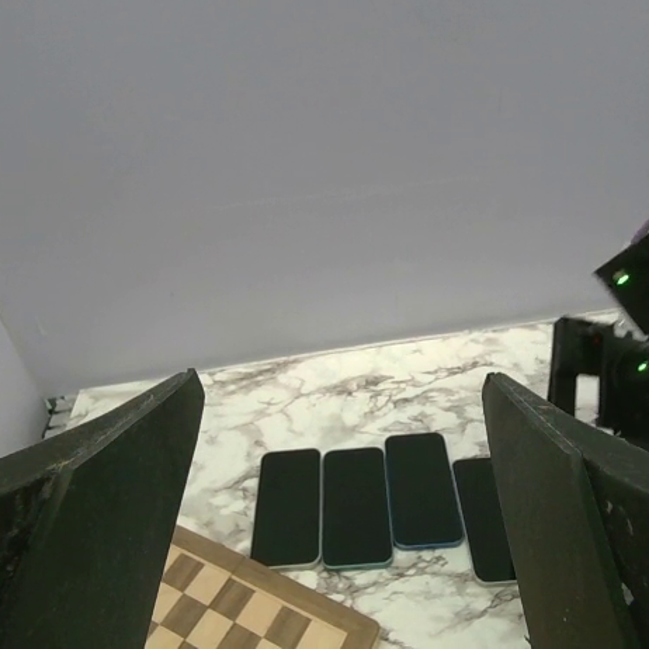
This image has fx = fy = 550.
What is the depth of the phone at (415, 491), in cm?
60.2
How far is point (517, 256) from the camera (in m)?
0.794
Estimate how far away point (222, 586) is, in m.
0.497
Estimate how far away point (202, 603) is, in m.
0.484
